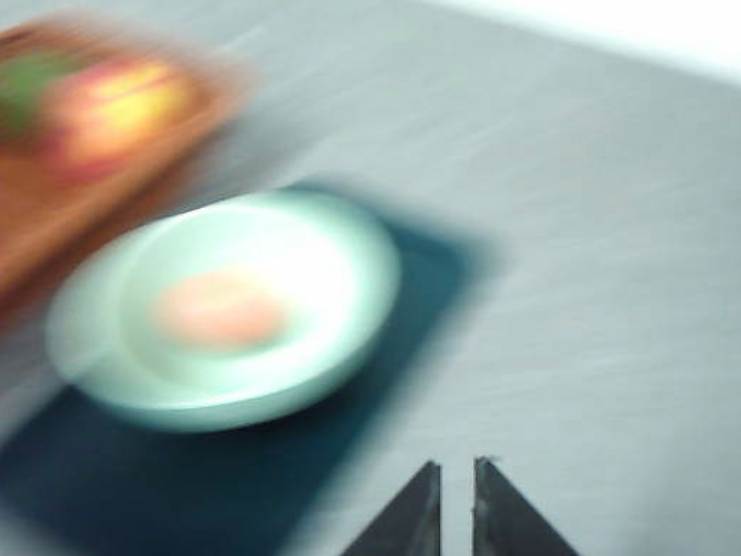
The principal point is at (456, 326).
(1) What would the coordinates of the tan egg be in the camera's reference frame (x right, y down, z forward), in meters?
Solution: (-0.131, -0.009, 0.359)
